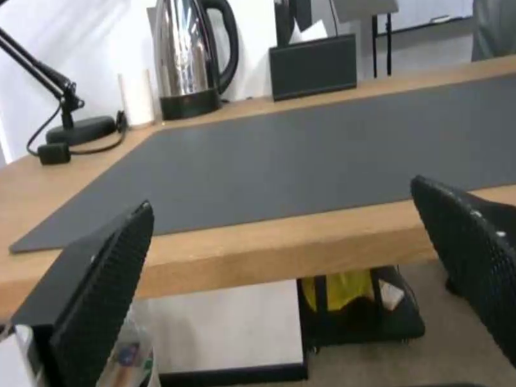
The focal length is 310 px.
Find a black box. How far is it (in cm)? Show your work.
Pixel: (317, 66)
Edges: (271, 74), (355, 60)
Size in pixels = sqrt((355 - 271)^2 + (74 - 60)^2) = 85 px
True size: about 19.9 cm
Distance from the camera = focal length * true size / size in pixels = 310 * 19.9 / 85 = 72.6 cm
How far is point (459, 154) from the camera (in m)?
0.283
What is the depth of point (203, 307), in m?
1.020
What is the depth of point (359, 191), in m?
0.255
